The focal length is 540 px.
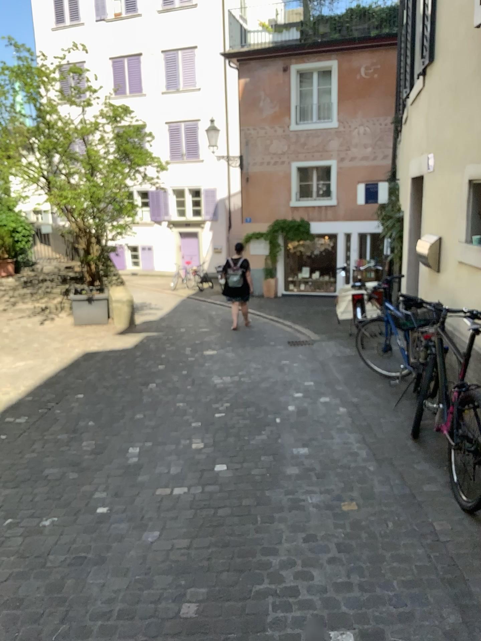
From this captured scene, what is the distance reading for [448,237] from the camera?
4.64 metres

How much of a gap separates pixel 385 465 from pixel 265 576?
1412 millimetres

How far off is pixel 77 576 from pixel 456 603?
5.56 ft

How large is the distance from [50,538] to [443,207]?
4015 mm

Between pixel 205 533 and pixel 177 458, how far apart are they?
1057 millimetres

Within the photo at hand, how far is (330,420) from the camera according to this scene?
4500 mm

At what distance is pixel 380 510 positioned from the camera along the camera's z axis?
9.84 ft

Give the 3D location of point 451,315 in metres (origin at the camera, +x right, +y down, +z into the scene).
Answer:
(1.73, -0.03, 4.46)

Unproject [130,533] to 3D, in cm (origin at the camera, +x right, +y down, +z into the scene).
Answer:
(-60, 116, 291)

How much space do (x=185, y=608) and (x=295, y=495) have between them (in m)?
1.11

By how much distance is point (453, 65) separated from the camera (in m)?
4.39

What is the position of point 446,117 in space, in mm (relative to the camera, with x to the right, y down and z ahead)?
(1739, -1710, 4598)

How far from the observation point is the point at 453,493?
3160mm

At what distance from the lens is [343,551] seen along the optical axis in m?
2.63

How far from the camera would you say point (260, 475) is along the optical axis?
139 inches

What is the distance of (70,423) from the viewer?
15.6 ft

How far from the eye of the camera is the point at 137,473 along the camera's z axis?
3664 millimetres
